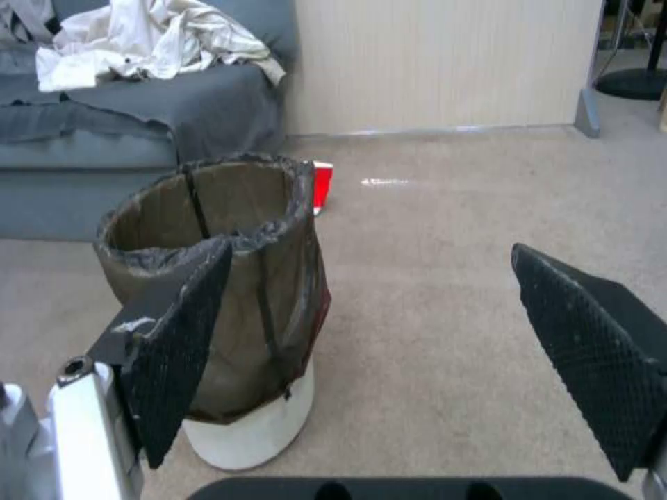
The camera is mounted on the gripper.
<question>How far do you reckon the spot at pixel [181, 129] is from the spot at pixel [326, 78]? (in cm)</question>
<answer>78.4 cm</answer>
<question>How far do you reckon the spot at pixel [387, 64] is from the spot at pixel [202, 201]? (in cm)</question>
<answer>104.8 cm</answer>
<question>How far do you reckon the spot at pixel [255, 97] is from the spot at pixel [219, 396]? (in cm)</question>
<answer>85.5 cm</answer>
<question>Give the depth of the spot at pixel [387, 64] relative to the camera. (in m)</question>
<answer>The camera is 1.330 m from the spot at pixel [387, 64].</answer>
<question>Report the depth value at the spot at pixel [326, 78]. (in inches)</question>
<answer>Its depth is about 54.4 in.</answer>
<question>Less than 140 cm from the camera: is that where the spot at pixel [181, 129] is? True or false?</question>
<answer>True.</answer>
